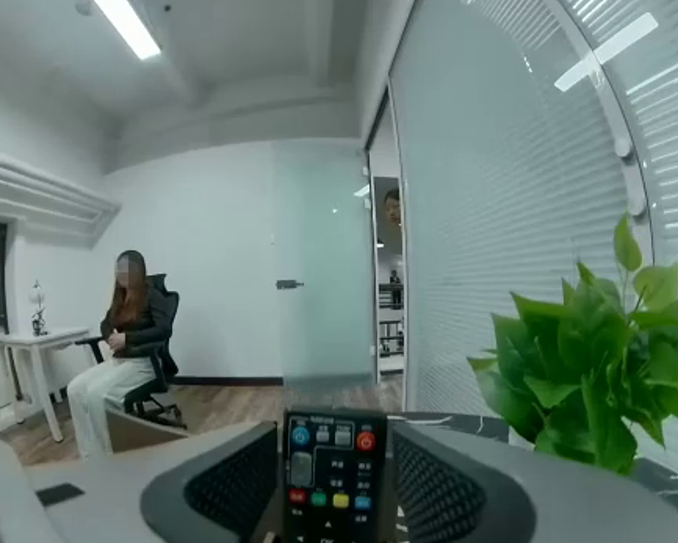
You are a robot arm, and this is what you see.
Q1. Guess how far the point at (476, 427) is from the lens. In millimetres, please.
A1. Maybe 332 mm.

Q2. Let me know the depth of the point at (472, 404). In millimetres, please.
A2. Close to 666 mm.

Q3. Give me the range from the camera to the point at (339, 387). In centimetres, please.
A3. Estimated at 211.5 cm.

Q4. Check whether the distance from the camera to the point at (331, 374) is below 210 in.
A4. yes

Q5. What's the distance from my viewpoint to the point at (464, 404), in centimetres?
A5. About 71.1 cm from the camera.

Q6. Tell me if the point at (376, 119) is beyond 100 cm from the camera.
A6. yes

